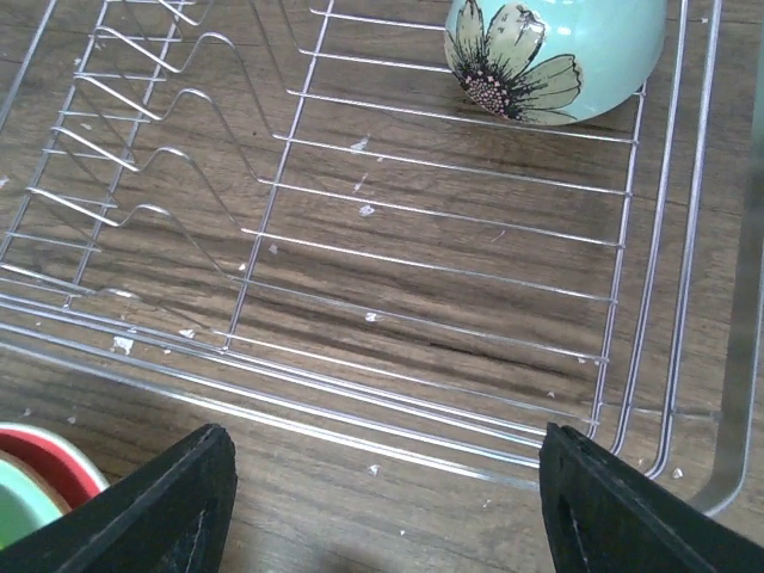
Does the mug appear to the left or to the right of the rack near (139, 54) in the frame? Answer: Right.
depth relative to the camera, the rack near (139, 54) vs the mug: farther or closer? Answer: Farther.
